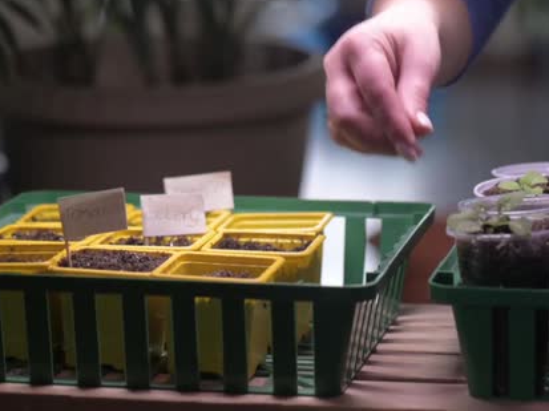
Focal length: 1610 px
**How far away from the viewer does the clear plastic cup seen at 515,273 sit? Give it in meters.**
0.914 m.

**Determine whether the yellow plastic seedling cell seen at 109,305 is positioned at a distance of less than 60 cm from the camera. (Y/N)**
N.

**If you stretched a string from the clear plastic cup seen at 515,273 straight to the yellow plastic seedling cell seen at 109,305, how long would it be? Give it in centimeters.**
24.3 cm.

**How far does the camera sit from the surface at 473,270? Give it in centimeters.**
91.7 cm.

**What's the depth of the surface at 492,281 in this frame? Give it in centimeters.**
91.5 cm.

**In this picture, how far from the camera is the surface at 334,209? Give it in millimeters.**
1130 mm.

